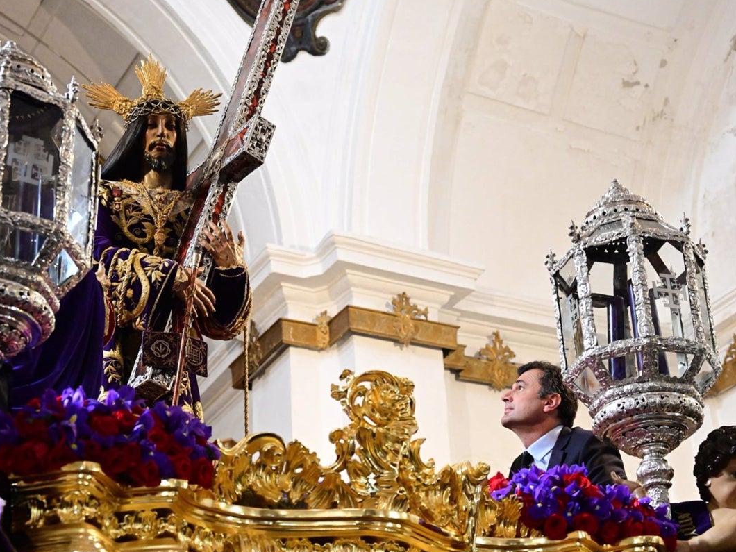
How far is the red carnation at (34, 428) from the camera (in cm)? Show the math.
Edge pixels: (16, 425), (47, 425)
Actual size ≈ 6.9 cm
Size in pixels = 47 − 16 = 31 px
Focal length ≈ 1320 px
Depth = focal length × actual size / size in pixels = 1320 × 6.9 / 31 = 293.8 cm
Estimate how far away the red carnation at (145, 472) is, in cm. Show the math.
Edge pixels: (129, 475), (160, 475)
Actual size ≈ 6.9 cm
Size in pixels = 160 − 129 = 31 px
Depth = focal length × actual size / size in pixels = 1320 × 6.9 / 31 = 293.8 cm
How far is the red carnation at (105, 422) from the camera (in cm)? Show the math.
Edge pixels: (88, 423), (118, 423)
Actual size ≈ 6.6 cm
Size in pixels = 118 − 88 = 30 px
Depth = focal length × actual size / size in pixels = 1320 × 6.6 / 30 = 290.4 cm
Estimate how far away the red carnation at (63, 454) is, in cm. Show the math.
Edge pixels: (49, 465), (75, 448)
Actual size ≈ 6.7 cm
Size in pixels = √((75 − 49)² + (465 − 448)²) = 31 px
Depth = focal length × actual size / size in pixels = 1320 × 6.7 / 31 = 285.3 cm
